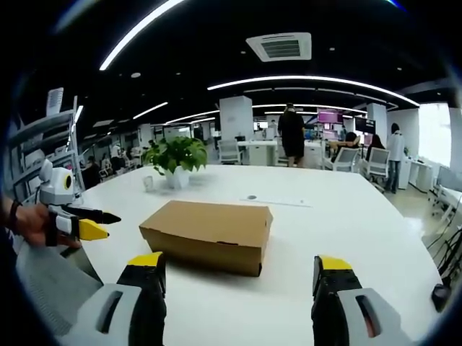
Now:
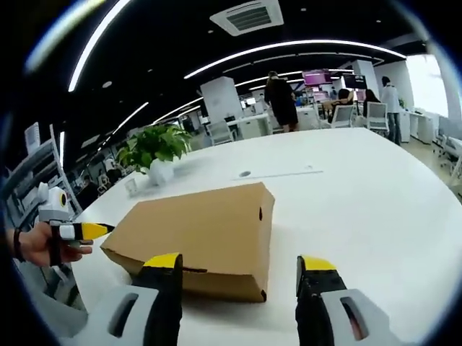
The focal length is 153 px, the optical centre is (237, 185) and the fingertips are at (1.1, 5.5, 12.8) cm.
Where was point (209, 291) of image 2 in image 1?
[220, 261]
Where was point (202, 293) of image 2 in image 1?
[212, 263]
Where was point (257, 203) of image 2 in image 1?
[263, 217]
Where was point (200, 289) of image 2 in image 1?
[213, 258]
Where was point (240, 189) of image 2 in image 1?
[250, 208]
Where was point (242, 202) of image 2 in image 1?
[252, 216]
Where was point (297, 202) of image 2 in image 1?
[289, 224]
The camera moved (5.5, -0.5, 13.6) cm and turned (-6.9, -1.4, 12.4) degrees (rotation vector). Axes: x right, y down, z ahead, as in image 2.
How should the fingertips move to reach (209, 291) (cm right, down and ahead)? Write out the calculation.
In image 1: (220, 261)
Lens distortion: too large to triangulate
Depth ~ 14.7 cm
Right of the camera ~ -3.3 cm
Down from the camera ~ 12.6 cm
Offset = (right, down, depth) - fingertips = (-3.3, 12.6, 14.7) - (1.1, 5.5, 12.8) = (-4.4, 7.1, 1.9) cm
Would closing now pinch that exact spot? no
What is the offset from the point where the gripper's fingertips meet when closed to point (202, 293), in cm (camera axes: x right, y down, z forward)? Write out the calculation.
In image 1: (212, 263)
Lens distortion: too large to triangulate
Depth ~ 15.7 cm
Right of the camera ~ -4.6 cm
Down from the camera ~ 13.9 cm
Offset = (right, down, depth) - fingertips = (-4.6, 13.9, 15.7) - (1.1, 5.5, 12.8) = (-5.7, 8.4, 2.9) cm
Would closing now pinch that exact spot? no
